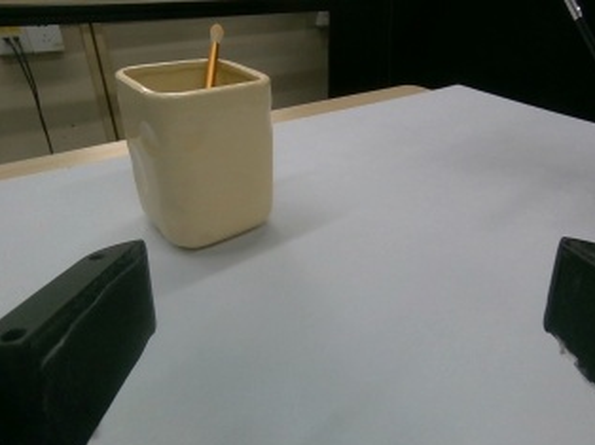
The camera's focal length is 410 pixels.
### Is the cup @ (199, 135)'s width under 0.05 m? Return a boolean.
false

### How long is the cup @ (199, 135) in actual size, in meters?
Best guess, 0.135 m.

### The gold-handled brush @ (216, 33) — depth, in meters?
0.299 m from the camera.

